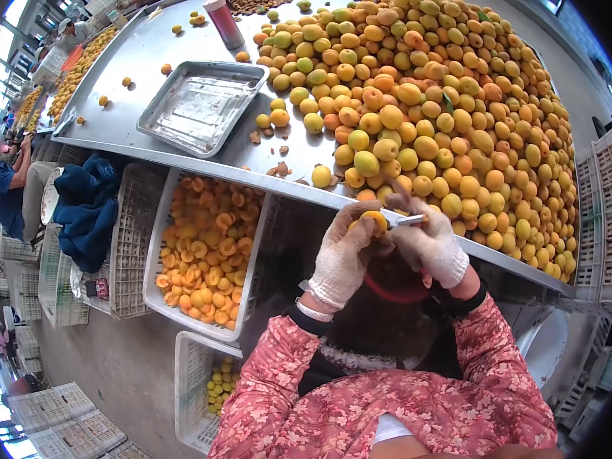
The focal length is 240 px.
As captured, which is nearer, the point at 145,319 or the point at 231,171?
the point at 231,171

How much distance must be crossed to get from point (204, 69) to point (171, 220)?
466 mm

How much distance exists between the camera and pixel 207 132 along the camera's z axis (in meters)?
0.477

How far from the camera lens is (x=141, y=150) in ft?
1.507

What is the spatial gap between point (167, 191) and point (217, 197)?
0.567ft

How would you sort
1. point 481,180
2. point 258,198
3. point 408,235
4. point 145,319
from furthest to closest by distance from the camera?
point 145,319
point 258,198
point 481,180
point 408,235

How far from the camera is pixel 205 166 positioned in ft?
1.385

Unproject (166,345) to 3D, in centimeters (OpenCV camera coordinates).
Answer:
(-63.9, 54.3, 84.9)

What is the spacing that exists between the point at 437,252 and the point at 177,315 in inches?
25.68

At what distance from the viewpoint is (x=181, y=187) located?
0.676m

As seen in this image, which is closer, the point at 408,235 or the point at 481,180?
the point at 408,235

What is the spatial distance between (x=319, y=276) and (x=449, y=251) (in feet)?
0.564

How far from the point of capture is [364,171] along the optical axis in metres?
0.384

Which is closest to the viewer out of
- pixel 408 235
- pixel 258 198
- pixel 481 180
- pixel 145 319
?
pixel 408 235

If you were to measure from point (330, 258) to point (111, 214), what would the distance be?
2.095ft

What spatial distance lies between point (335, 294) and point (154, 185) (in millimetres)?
738

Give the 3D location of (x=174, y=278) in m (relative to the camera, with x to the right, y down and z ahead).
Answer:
(-0.381, 0.144, 0.599)

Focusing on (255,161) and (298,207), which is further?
(298,207)

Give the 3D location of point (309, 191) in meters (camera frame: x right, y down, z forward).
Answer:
(0.006, -0.063, 0.390)

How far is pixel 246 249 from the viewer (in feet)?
2.020

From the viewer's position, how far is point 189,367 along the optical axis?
58.5cm

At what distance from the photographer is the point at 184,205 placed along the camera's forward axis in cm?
67.1

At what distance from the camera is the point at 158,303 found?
1.940 ft
